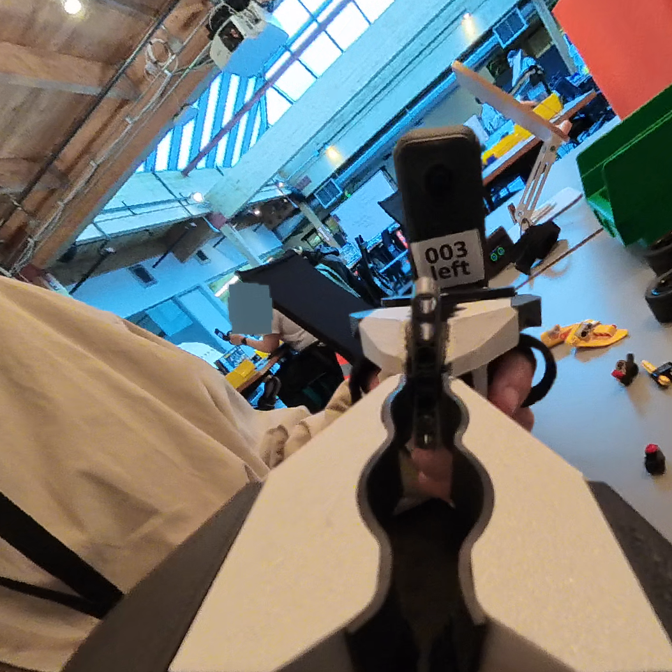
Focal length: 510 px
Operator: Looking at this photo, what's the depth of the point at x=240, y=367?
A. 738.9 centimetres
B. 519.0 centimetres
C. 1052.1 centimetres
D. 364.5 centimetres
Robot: D
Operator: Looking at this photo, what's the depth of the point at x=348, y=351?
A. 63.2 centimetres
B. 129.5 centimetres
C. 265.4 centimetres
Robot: B
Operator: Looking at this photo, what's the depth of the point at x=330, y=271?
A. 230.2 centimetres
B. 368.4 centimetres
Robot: B
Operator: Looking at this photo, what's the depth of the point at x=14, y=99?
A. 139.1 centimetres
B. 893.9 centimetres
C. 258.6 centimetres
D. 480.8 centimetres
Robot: D
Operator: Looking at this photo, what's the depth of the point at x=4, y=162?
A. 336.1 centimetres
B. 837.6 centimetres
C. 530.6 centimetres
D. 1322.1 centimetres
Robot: C
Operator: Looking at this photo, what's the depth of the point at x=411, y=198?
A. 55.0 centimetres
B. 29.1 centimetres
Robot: B
